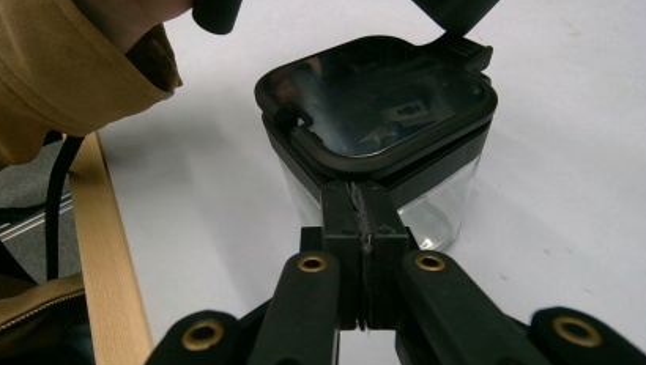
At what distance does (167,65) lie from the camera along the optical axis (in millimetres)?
233

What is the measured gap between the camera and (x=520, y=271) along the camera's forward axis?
0.164m

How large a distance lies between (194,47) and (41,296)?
26.1 cm

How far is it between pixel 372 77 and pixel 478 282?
0.361 feet

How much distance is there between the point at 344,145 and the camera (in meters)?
0.096

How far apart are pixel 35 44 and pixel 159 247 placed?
119 millimetres

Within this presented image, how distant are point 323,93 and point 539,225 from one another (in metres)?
0.136

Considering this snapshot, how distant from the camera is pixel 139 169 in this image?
0.248m

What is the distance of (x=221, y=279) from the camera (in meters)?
0.183

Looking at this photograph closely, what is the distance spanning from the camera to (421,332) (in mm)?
64

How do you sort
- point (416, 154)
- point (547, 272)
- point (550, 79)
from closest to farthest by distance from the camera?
point (416, 154) → point (547, 272) → point (550, 79)

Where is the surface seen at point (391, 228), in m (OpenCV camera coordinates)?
(0.015, 0.010, 0.075)

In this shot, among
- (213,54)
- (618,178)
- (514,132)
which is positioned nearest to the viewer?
(618,178)

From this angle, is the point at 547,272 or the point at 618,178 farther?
the point at 618,178

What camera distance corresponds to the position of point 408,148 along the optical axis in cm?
9.4

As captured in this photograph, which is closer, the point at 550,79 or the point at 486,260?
the point at 486,260

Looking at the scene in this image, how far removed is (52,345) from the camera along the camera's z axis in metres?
0.254

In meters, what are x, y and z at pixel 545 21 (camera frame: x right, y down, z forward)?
(0.199, -0.144, 0.304)

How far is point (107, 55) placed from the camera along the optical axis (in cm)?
17.5

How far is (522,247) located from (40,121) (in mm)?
272

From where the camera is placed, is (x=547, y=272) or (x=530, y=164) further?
(x=530, y=164)

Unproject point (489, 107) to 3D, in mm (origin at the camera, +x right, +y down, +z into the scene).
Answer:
(50, -23, 103)

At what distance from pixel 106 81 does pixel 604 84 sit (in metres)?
0.322
